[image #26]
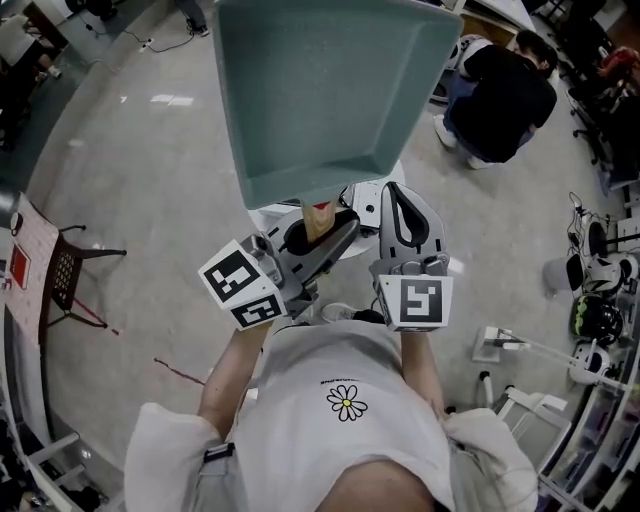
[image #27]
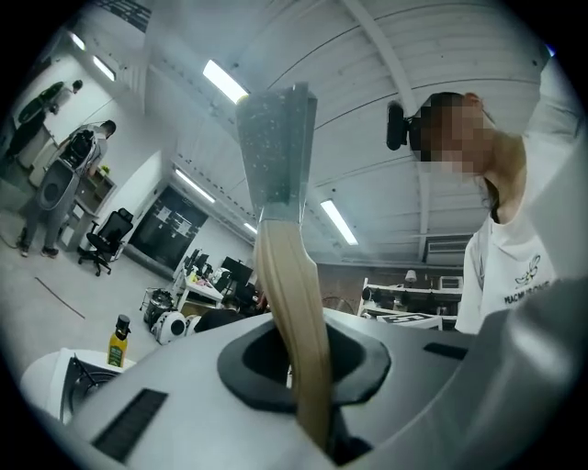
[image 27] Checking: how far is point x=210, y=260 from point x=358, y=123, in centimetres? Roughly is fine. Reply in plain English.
Roughly 511 centimetres in a straight line.
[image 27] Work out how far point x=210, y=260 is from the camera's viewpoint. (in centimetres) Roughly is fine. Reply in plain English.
It's 424 centimetres away.
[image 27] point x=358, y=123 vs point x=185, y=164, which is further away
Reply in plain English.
Point x=185, y=164.
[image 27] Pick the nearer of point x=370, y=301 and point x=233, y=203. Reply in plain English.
Point x=370, y=301 is nearer.
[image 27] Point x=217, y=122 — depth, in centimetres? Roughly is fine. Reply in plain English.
I'd say 144 centimetres.
